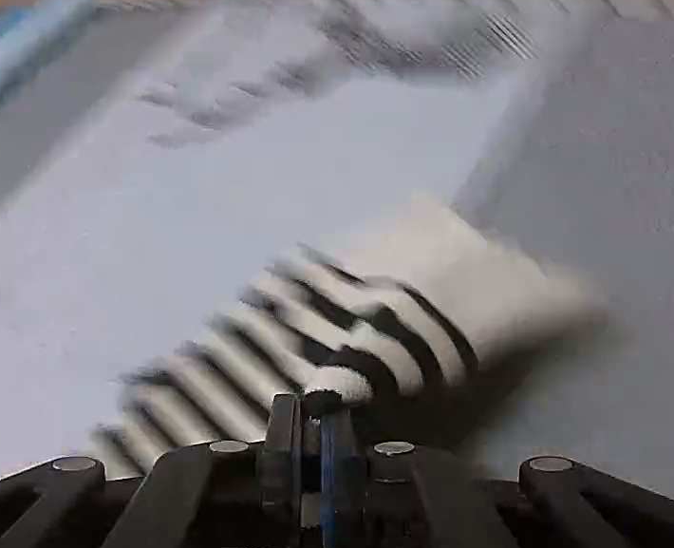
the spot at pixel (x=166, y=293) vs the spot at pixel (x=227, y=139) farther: The spot at pixel (x=227, y=139).
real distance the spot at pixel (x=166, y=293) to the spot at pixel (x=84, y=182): 14 centimetres.
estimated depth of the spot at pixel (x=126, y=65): 51 centimetres.
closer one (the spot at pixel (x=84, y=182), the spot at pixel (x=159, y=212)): The spot at pixel (x=159, y=212).
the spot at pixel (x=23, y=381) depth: 30 centimetres.
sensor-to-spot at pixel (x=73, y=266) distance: 35 centimetres.
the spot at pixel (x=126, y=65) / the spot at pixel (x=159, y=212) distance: 21 centimetres.
